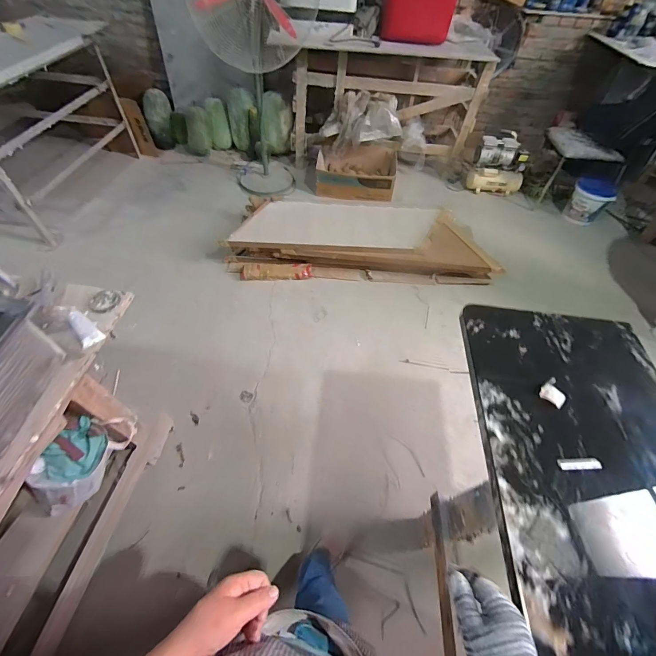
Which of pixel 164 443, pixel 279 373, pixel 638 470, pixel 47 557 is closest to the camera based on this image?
pixel 638 470

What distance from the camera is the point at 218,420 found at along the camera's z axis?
1413 millimetres

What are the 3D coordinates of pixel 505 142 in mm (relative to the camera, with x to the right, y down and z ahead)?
(1247, -1300, 2300)

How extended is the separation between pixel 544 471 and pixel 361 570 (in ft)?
2.756

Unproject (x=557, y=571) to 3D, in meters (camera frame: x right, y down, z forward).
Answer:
(0.360, 0.381, 0.514)

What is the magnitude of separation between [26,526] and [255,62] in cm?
240.5

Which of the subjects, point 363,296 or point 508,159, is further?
point 508,159

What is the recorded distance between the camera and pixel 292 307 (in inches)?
72.27

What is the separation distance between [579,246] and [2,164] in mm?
3456

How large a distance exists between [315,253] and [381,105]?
1174mm

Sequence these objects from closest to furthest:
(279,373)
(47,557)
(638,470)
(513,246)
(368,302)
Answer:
(638,470), (47,557), (279,373), (368,302), (513,246)

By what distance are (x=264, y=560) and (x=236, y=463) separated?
14.08 inches

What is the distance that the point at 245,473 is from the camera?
1.307m

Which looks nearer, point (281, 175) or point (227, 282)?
point (227, 282)

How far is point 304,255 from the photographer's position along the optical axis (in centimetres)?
194.4

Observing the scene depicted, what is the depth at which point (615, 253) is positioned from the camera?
2164mm

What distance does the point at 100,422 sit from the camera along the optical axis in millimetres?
978

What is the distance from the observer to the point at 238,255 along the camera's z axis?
2.015m

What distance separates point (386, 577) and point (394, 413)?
615 millimetres

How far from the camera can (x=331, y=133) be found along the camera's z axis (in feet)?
7.736

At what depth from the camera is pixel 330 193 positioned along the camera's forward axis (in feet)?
7.528

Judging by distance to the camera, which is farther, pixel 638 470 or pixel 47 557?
pixel 47 557

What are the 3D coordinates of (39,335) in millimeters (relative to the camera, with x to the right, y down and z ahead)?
(-565, 15, 643)
